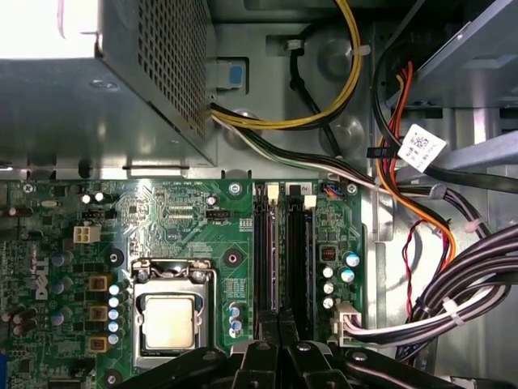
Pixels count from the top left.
For my lab report, what is the width of the square processor socket near column 170, row 315? Answer: About 0.031 m.
Camera distance of the square processor socket near column 170, row 315? Answer: About 0.192 m.
